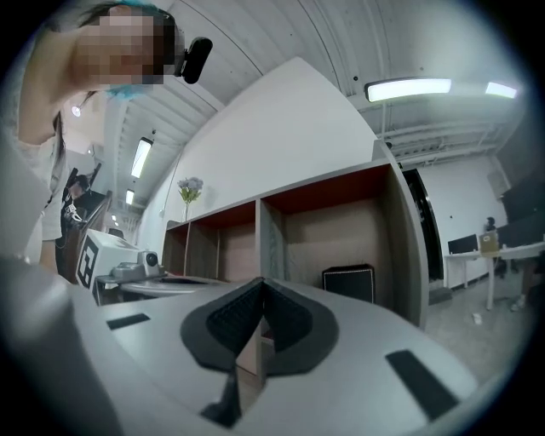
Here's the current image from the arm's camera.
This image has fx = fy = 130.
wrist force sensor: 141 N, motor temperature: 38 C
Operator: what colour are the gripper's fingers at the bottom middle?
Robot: The gripper's fingers are black.
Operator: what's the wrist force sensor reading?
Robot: The wrist force sensor reads 141 N.
Operator: between the spot at x=194, y=270 and the spot at x=162, y=179 which is further from camera
Robot: spot at x=162, y=179
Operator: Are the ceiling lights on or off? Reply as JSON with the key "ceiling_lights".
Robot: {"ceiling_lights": "on"}
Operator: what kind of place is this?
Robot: It's an indoor room that looks like an office or lab, with desks and shelving.
Operator: Tell me the distance from the viewpoint to the spot at x=207, y=130. Measure in millimeters. Just the number.
Robot: 1198
Operator: Need to know if the spot at x=281, y=215 is further from the camera than the spot at x=189, y=192.
Robot: Nope.
